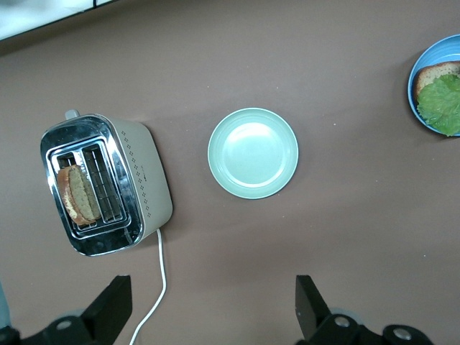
1. Moving forward 10 cm along where it's aimed, does the hand stay short of the slice at (75,190)? Yes or no?
Yes.
2. Gripper-to-toaster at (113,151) alignment offset, please. [centimeters]
Go 19 cm left and 8 cm up.
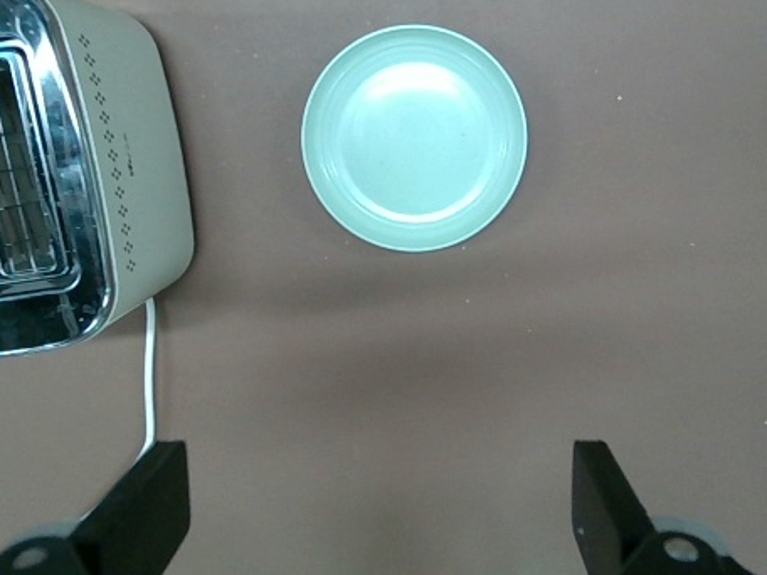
3. Moving forward 30 cm along where it's aimed, does the hand stay short of the mint-green plate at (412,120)? Yes or no?
Yes.
4. Gripper-to-toaster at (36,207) alignment offset, please. [centimeters]
Go 25 cm left and 4 cm up.
